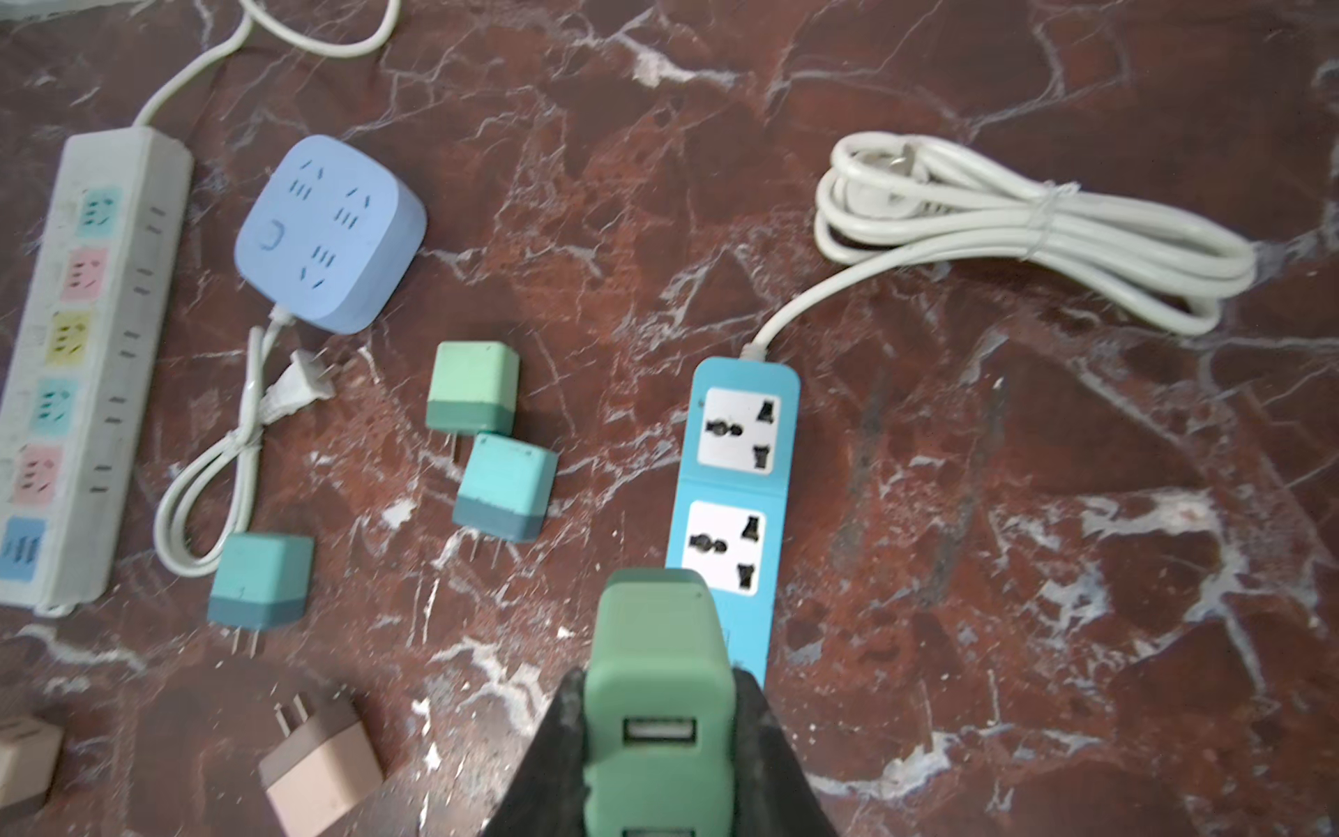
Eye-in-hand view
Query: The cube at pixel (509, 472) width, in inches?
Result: That'd be about 1.7 in.
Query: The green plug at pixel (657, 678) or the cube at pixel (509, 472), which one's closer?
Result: That's the green plug.
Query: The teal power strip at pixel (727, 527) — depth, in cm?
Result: I'd say 21.1 cm.
